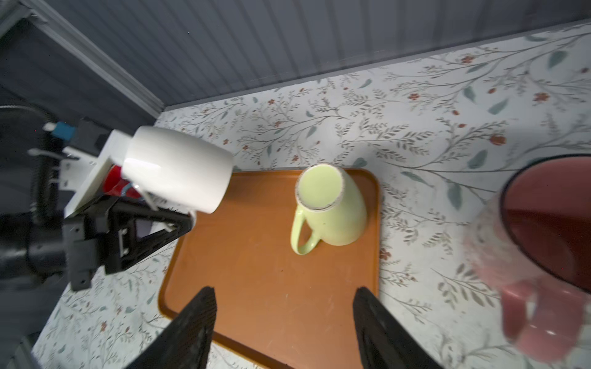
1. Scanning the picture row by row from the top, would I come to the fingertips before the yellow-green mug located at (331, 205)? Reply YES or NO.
NO.
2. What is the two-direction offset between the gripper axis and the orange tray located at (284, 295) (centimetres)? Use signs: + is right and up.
(-0.5, -18.3)
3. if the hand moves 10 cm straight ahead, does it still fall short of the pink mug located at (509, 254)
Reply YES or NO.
NO.
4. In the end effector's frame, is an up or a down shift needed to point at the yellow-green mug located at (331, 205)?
down
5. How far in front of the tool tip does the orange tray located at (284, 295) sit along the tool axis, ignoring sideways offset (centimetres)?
13.6
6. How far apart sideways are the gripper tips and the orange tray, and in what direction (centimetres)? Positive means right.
-0.5
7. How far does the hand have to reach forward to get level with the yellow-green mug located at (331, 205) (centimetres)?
11.9
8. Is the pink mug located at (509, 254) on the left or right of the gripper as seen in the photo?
right
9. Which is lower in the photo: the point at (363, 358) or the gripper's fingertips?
The point at (363, 358).
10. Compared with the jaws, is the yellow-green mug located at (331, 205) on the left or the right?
right
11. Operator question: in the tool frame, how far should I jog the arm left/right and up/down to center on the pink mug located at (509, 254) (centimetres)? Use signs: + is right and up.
(15.7, -2.0)
